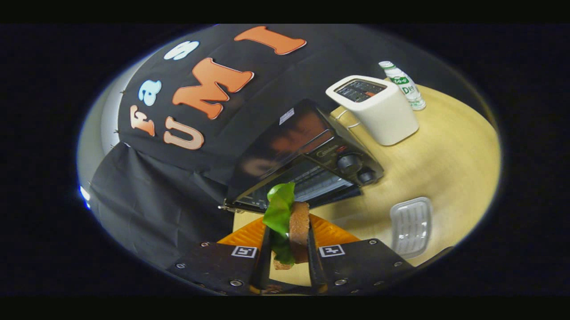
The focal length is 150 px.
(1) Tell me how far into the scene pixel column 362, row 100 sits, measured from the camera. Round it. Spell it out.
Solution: Twenty centimetres.
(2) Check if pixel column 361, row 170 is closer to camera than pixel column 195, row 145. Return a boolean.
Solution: True
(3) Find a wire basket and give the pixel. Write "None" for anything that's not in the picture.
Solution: None
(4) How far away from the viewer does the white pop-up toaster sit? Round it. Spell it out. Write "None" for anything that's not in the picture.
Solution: Nineteen centimetres.
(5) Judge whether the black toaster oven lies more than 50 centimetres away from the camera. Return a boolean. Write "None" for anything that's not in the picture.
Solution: False
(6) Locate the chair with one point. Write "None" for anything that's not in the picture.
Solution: None
